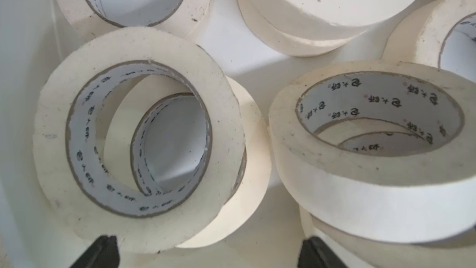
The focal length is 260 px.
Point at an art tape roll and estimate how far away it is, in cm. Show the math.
Position in the image: (152, 222)
Opposite edges: (37, 107), (238, 171)
Apparent size = sqrt((238 - 37)**2 + (171 - 107)**2) = 211 px
Physical size ~ 11.4 cm
Depth = focal length * physical size / apparent size = 260 * 11.4 / 211 = 14.0 cm
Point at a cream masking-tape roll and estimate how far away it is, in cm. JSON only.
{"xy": [468, 34], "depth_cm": 21.8}
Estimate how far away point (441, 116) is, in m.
0.144
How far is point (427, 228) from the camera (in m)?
0.113
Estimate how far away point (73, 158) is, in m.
0.143
